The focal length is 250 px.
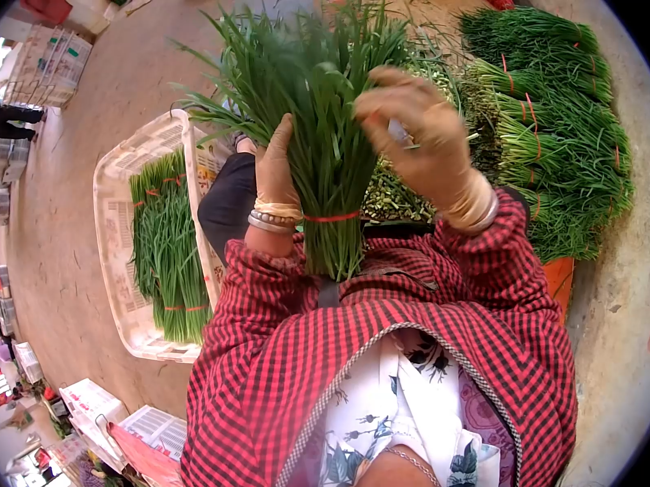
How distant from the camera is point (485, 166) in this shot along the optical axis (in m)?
0.614

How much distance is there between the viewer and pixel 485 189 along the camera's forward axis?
0.208 metres

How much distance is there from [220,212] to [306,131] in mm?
271

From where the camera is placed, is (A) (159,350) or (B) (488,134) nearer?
(B) (488,134)

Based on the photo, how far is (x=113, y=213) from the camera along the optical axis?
2.143 ft

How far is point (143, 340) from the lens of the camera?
0.655 m

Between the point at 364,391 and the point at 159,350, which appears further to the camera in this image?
the point at 159,350

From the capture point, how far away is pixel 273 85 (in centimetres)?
25.4

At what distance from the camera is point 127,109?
0.951 meters

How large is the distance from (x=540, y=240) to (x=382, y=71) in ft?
2.798

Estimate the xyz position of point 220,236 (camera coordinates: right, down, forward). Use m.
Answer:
(-0.210, -0.014, 0.473)

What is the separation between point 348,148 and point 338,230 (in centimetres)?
11.9

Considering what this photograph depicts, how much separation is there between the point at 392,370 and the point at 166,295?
0.703m

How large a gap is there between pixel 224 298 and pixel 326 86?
317mm

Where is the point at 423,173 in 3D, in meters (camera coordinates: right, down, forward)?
(0.085, -0.060, 0.195)

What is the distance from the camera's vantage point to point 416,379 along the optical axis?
19.0 centimetres

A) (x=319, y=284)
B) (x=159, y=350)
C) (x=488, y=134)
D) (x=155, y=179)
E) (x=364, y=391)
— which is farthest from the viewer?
(x=155, y=179)

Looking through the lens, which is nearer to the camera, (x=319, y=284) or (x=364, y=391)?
(x=364, y=391)

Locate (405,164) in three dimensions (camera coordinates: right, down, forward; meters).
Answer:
(0.070, -0.067, 0.198)

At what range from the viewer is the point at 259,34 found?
9.10 inches

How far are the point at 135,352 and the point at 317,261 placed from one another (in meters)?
0.707

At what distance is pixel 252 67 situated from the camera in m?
0.234

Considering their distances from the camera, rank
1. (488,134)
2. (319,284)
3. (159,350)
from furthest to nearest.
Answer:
1. (159,350)
2. (488,134)
3. (319,284)
